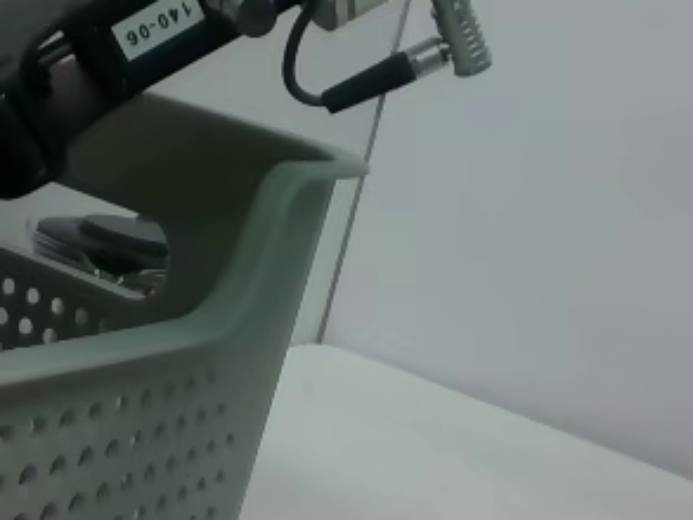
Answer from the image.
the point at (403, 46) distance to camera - 0.957 m.
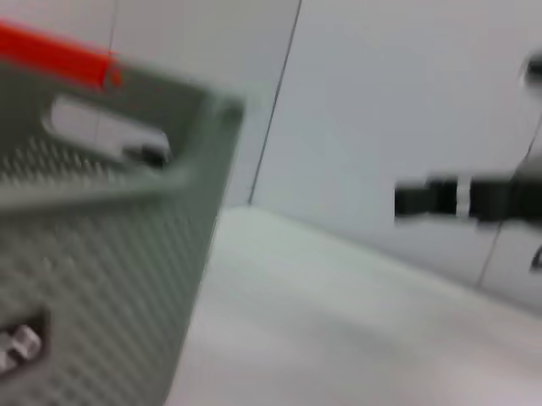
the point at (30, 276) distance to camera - 0.173 m.
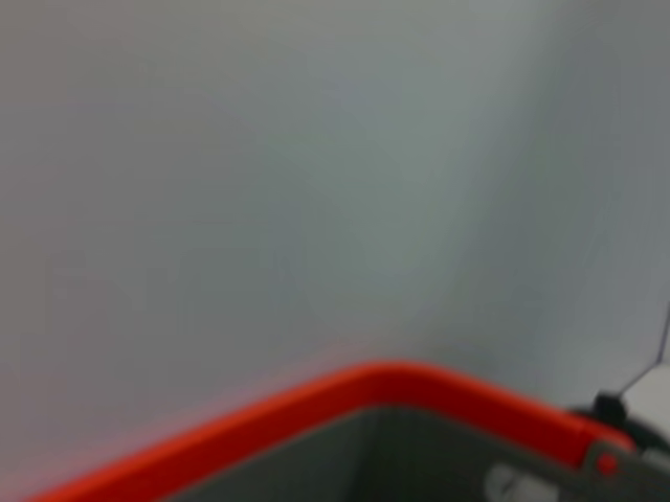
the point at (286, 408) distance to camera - 0.313 m.
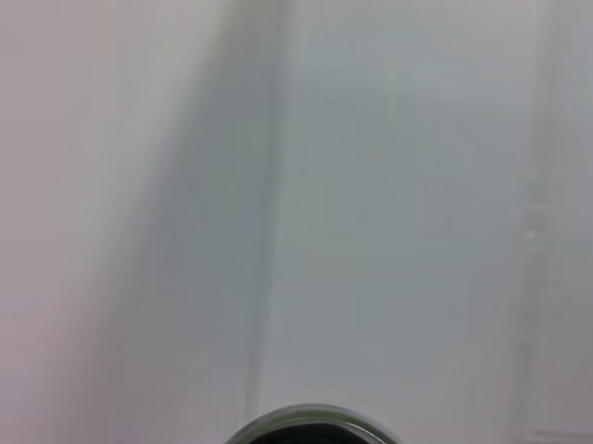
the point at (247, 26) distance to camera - 0.670 m.
